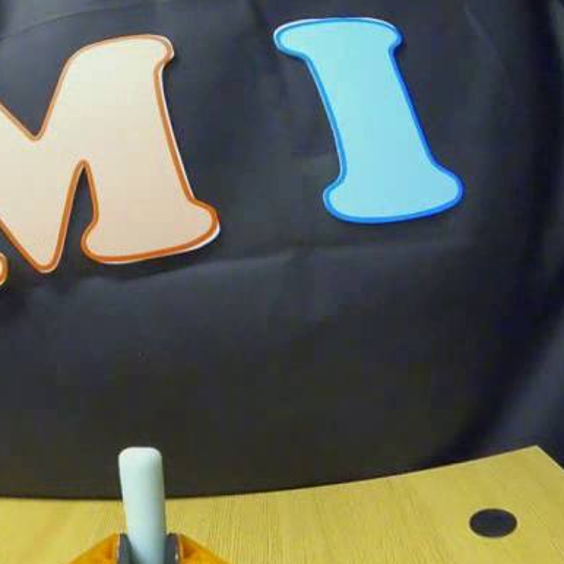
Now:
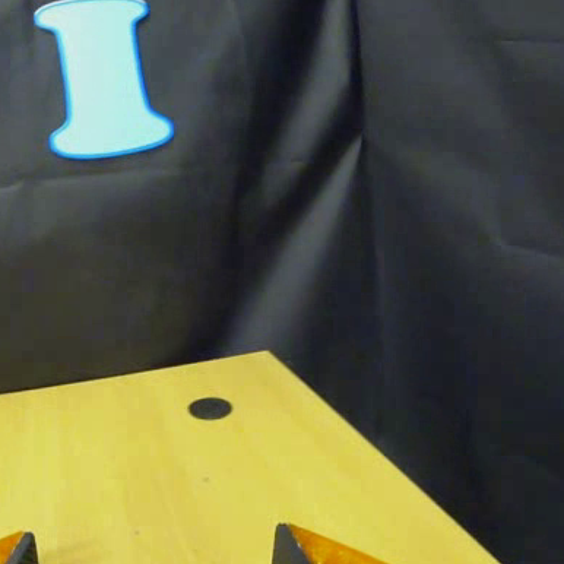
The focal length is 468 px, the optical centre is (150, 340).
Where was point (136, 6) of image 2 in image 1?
[387, 31]
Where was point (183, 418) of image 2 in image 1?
[464, 534]
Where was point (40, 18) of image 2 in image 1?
[281, 41]
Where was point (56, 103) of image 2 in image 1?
[323, 149]
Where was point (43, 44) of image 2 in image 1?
[293, 74]
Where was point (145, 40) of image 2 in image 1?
[409, 73]
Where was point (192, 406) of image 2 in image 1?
[472, 520]
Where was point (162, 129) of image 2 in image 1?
[450, 187]
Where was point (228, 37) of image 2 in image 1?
[490, 74]
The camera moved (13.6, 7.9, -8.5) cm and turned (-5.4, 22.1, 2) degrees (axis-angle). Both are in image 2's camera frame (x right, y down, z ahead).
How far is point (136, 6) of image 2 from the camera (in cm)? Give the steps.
Same point in image 1: (387, 31)
Lens distortion: too large to triangulate
Depth by eye ≈ 54.0 cm
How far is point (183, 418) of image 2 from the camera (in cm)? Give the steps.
Same point in image 1: (464, 534)
Lens distortion: too large to triangulate
Depth by eye ≈ 56.5 cm
